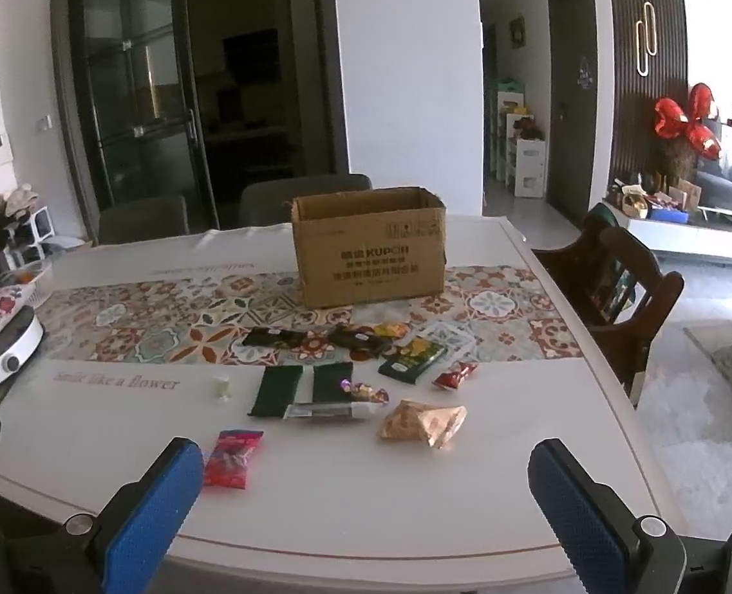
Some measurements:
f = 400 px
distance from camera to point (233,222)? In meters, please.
2.068 meters
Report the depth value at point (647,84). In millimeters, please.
1888 millimeters
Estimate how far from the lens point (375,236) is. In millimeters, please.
588 millimeters
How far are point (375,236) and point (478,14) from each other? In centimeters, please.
140.1 centimeters
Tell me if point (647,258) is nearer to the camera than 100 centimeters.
yep
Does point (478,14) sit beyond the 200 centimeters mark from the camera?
nope
